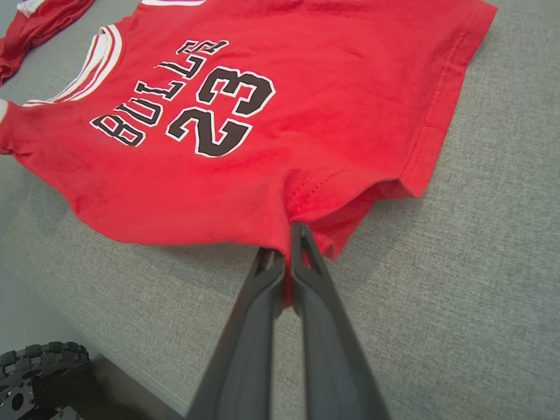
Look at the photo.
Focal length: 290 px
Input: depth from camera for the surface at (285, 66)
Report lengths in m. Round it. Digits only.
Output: 0.25
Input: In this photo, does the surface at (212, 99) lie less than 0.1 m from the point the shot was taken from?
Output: No
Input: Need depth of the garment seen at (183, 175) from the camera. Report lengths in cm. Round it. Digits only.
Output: 22
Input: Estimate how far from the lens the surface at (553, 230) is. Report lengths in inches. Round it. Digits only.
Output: 6
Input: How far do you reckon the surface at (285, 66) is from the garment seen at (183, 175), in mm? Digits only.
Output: 128
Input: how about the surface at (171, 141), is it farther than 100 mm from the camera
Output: Yes
